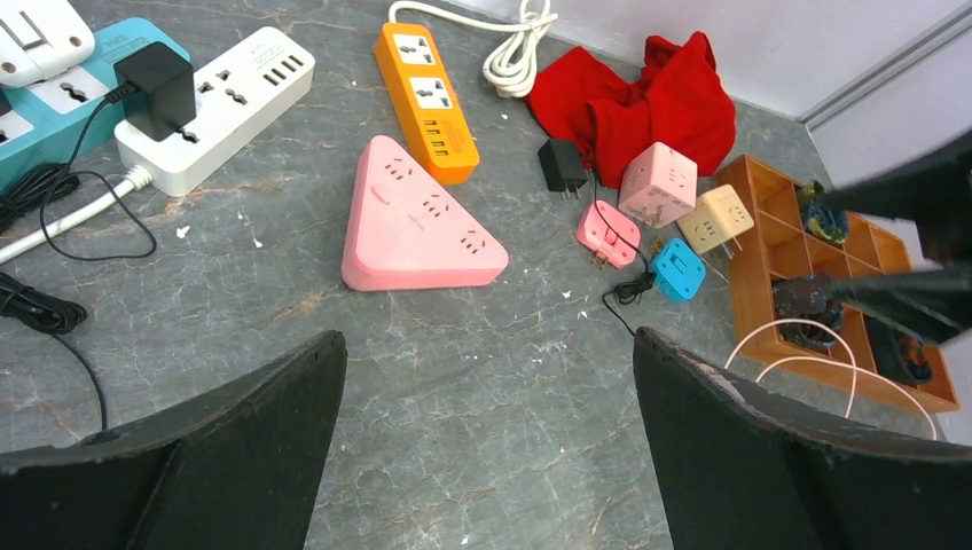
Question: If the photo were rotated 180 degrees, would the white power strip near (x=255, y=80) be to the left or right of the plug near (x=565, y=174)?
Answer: Right.

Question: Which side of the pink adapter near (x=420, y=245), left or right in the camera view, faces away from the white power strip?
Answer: Right.

